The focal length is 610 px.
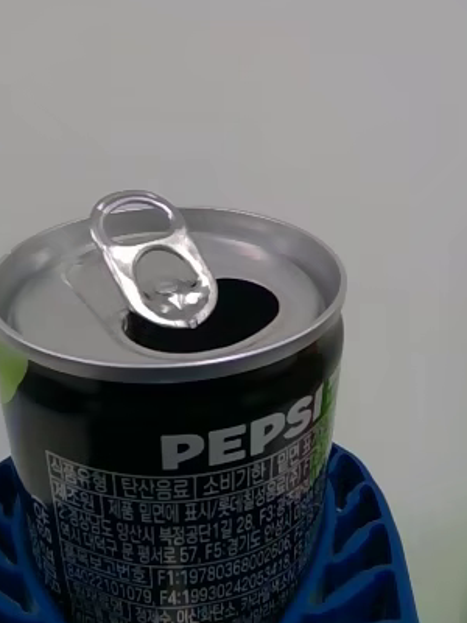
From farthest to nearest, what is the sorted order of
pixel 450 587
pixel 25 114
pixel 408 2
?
pixel 450 587, pixel 408 2, pixel 25 114

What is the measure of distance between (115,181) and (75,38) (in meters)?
0.088

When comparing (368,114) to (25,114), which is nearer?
(25,114)

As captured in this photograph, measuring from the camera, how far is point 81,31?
13.52 inches

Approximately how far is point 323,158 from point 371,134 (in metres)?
0.036

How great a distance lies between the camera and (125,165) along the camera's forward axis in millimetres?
368

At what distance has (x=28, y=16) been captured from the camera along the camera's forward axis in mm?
335

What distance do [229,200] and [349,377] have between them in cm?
15.1

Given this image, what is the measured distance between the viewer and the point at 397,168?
410 millimetres

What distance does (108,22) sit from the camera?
34.5cm

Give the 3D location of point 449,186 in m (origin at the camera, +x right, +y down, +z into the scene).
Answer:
(0.146, -0.086, 0.422)

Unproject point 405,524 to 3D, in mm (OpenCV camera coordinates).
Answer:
(126, 156, 478)

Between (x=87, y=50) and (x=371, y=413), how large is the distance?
0.308 meters

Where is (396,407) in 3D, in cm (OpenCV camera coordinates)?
(11.5, 6.7, 45.2)

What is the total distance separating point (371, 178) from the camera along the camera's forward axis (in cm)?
40.7

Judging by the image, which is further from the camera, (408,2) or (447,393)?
(447,393)

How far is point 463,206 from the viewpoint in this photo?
0.428 m

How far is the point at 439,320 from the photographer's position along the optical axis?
444 mm

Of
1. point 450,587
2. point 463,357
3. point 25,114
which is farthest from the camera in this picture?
point 450,587

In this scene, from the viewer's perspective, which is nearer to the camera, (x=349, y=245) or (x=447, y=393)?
(x=349, y=245)

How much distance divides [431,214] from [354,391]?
0.133 m

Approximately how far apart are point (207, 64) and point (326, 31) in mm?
80

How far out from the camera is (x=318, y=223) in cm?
40.5
